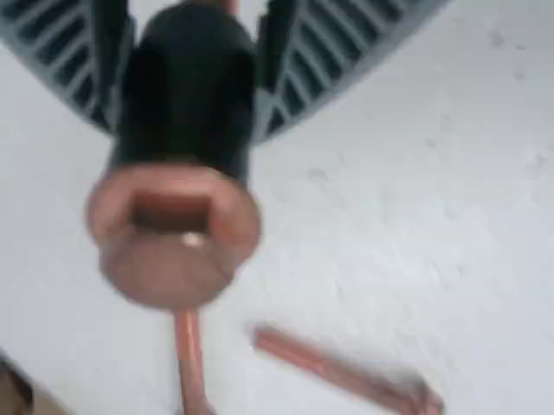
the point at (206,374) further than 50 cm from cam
No

